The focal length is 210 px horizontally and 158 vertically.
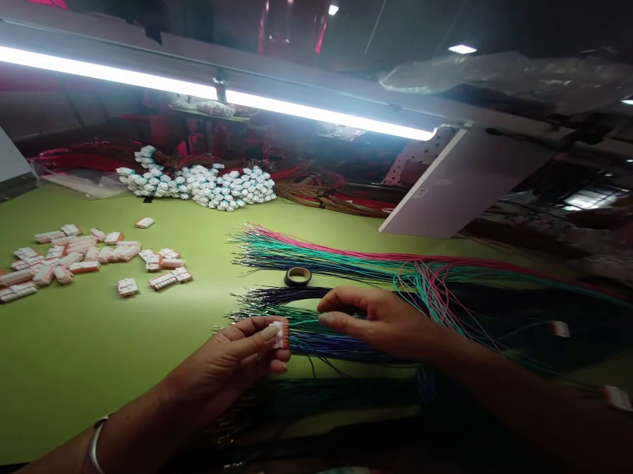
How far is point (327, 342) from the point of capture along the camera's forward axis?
0.967 ft

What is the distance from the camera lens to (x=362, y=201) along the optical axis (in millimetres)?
771

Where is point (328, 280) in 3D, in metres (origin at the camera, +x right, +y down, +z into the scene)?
(0.021, 0.110, 0.402)

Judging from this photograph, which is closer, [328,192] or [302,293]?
[302,293]

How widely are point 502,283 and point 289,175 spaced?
0.695 meters

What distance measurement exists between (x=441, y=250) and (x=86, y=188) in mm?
943

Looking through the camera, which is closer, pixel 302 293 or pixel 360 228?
pixel 302 293

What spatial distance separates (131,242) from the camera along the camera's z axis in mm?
332

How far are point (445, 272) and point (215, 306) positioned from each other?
48.9 cm

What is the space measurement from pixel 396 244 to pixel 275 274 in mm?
377

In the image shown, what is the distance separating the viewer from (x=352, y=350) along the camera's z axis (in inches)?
11.56

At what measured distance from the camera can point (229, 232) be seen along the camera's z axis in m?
0.434

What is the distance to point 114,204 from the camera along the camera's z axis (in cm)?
43.3

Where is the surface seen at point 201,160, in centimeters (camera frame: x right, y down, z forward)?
(-32.8, -28.9, 56.3)

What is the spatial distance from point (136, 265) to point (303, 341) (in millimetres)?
311

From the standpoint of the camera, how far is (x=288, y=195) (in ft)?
2.154

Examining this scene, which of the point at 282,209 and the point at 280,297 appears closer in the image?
the point at 280,297

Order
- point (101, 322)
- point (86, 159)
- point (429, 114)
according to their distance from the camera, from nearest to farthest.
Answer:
point (101, 322) < point (429, 114) < point (86, 159)

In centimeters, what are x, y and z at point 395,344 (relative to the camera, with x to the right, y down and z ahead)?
(6.8, 12.6, 19.1)

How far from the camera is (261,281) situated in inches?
13.93

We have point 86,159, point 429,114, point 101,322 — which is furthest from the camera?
point 86,159

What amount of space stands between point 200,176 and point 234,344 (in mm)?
480

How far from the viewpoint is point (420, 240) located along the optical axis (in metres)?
0.661
